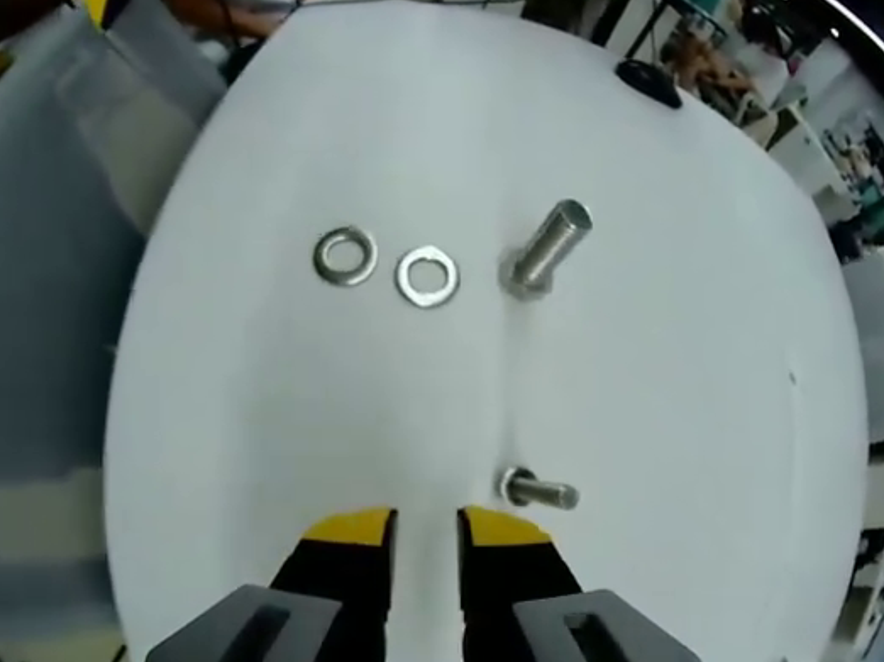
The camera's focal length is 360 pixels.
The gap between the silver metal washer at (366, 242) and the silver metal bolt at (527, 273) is 71 mm.
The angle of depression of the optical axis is 69°.
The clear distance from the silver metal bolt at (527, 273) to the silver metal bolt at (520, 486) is 91 mm.
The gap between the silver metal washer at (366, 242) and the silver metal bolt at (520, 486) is 121 mm.
